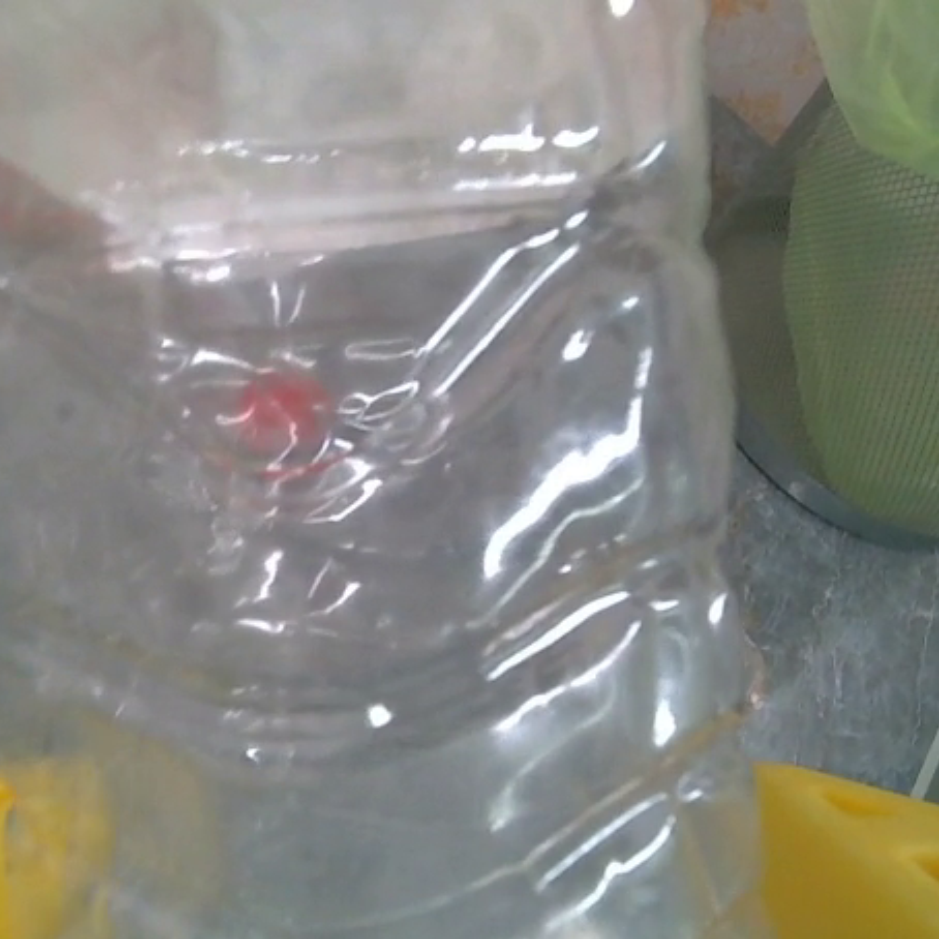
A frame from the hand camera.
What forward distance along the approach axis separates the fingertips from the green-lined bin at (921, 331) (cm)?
Projected onto the approach axis, the distance from the fingertips to the green-lined bin at (921, 331) comes to 23cm.

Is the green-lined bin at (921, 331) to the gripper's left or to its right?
To line up with the green-lined bin at (921, 331), the gripper must shift right.

